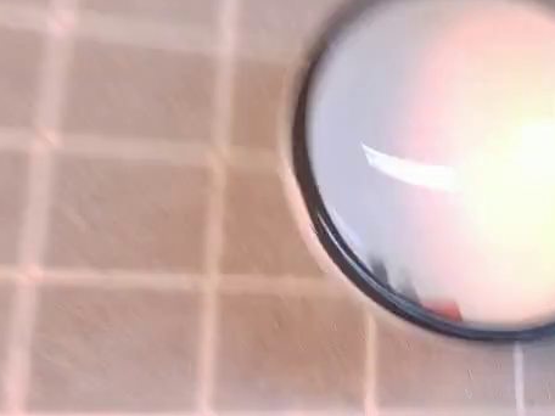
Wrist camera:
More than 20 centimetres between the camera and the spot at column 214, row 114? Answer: yep
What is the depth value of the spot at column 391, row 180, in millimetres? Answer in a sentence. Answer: The camera sees the spot at column 391, row 180 at a depth of 313 millimetres.
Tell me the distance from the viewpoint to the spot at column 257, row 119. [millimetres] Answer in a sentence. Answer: The spot at column 257, row 119 has a depth from the camera of 339 millimetres.
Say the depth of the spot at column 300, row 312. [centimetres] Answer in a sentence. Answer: From the viewpoint of this photo, the spot at column 300, row 312 is 32.4 centimetres away.
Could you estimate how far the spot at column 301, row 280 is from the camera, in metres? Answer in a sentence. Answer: The spot at column 301, row 280 sits 0.327 metres from the camera.
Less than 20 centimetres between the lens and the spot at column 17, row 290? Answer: nope
